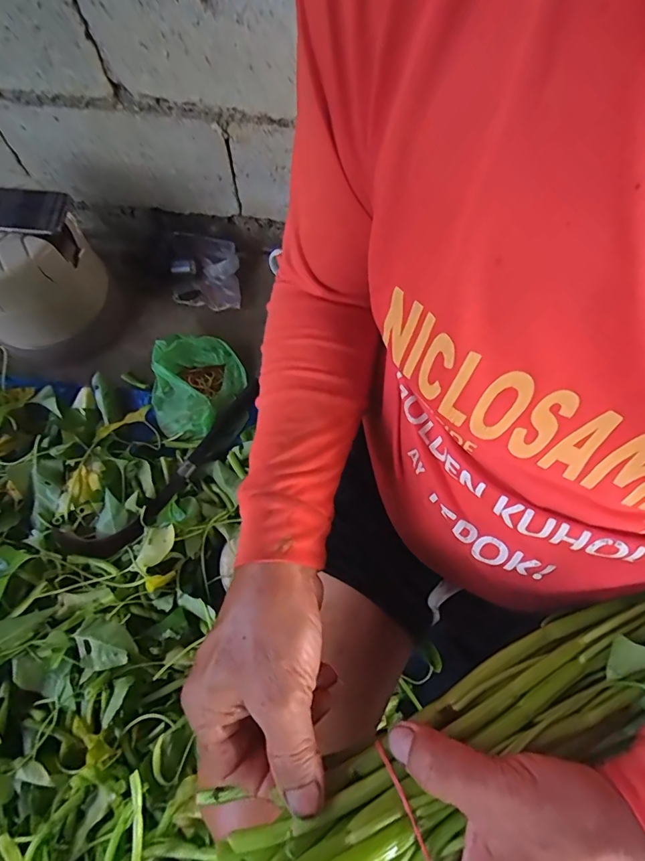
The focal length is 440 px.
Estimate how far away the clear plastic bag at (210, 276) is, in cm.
93.3
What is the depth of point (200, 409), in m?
0.785
